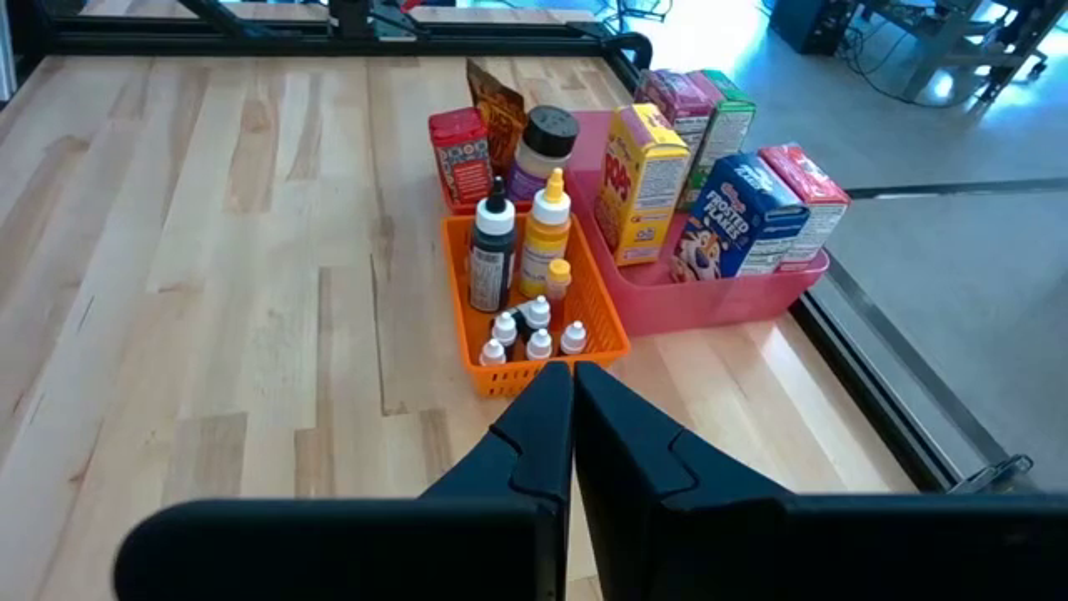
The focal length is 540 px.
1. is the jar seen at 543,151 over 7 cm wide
No.
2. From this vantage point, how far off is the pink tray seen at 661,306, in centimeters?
About 42.2 cm.
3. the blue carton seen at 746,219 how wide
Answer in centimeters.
About 8.0 cm.
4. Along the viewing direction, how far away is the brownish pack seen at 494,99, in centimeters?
About 48.6 cm.
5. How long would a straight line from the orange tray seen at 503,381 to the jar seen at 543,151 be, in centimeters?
About 19.3 cm.
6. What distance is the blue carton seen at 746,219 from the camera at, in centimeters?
About 39.4 cm.
